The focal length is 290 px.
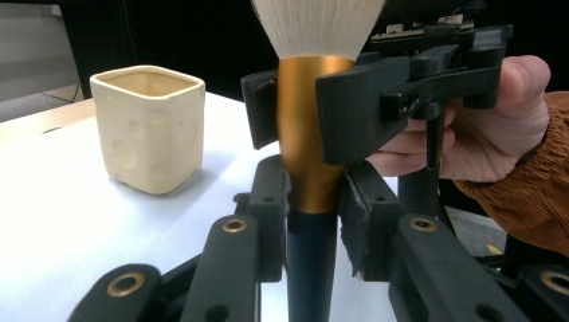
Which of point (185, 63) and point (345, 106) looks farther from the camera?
point (185, 63)

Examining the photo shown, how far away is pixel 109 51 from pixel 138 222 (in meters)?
1.105

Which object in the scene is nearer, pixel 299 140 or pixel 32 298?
pixel 299 140

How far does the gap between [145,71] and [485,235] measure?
160.5 centimetres

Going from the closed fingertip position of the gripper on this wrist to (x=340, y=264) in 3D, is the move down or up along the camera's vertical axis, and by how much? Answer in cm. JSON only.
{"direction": "down", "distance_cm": 8.7}

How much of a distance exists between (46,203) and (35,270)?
0.079 m

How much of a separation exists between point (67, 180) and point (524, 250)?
21.57 inches

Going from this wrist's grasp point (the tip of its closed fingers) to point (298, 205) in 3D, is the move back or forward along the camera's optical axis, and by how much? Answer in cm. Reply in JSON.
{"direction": "back", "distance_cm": 2.3}

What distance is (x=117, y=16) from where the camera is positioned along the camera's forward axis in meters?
1.050

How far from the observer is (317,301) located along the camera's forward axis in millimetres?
99

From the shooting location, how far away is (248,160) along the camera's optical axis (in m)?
0.392

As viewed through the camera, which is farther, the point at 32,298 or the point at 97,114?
the point at 97,114

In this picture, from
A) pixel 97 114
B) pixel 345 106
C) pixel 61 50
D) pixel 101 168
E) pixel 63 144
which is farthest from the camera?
pixel 61 50

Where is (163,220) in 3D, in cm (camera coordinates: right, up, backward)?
(-11.5, -5.6, -27.3)

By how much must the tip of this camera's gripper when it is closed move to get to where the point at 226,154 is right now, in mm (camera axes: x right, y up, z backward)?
(-89, 16, -282)

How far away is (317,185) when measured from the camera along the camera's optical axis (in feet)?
0.286

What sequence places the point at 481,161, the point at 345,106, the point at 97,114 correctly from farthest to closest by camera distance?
the point at 97,114 → the point at 481,161 → the point at 345,106

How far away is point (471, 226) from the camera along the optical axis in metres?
1.424

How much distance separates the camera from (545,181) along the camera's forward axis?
20.2 centimetres

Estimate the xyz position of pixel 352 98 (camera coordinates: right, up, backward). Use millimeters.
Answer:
(17, 16, -74)

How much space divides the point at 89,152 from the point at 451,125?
375mm

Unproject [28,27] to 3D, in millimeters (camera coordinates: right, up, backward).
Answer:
(-1103, 577, -1248)

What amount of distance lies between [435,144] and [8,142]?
0.450 m

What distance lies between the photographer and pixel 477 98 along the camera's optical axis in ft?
0.349

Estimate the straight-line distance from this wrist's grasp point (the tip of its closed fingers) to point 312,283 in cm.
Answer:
3.7

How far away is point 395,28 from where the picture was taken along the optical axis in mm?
164

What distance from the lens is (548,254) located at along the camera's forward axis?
0.359 meters
